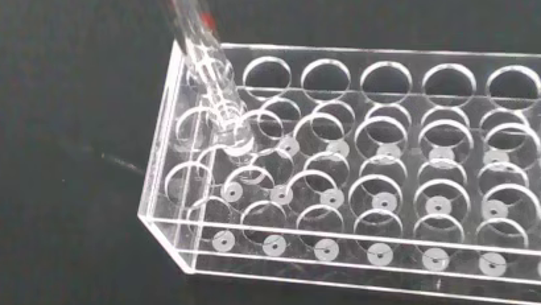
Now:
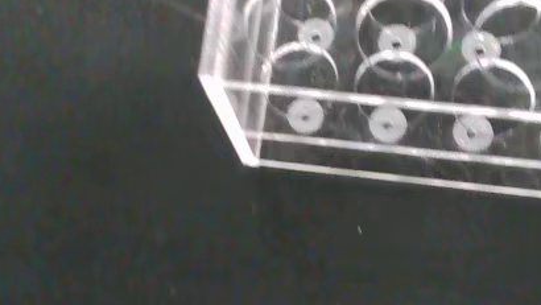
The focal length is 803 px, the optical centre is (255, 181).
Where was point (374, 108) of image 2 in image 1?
[265, 235]
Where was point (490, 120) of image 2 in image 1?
[337, 241]
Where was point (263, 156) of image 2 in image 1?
[197, 267]
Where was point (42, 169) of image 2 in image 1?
[58, 280]
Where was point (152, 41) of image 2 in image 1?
[131, 197]
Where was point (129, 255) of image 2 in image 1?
out of view
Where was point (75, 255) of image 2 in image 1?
out of view
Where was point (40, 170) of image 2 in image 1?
[57, 280]
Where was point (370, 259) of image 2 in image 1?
out of view
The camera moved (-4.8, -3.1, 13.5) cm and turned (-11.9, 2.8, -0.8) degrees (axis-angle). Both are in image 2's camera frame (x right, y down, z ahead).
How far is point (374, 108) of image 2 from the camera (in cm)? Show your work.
In image 1: (265, 235)
Lens distortion: small
Corrected for the turn = (265, 235) rotated by (11.9, -2.8, 0.8) degrees = (226, 67)
Parallax in x = 226 - 374 = -148 px
Pixels from centre = 226 - 255 = -29 px
Depth = (focal length · move right - pixels from centre · move ahead) / parallax = (803 · (-4.8) - (-29) · 13.5) / (-148) = (-3854.4 - (-391.5)) / (-148) = -3462.9 / (-148) = 23.4 cm
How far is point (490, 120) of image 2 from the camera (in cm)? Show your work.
In image 1: (337, 241)
Lens distortion: small
Corrected for the turn = (337, 241) rotated by (11.9, -2.8, 0.8) degrees = (298, 74)
Parallax in x = 298 - 490 = -192 px
Pixels from centre = 298 - 255 = 43 px
Depth = (focal length · move right - pixels from centre · move ahead) / parallax = (803 · (-4.8) - 43 · 13.5) / (-192) = (-3854.4 - 580.5) / (-192) = -4434.9 / (-192) = 23.1 cm
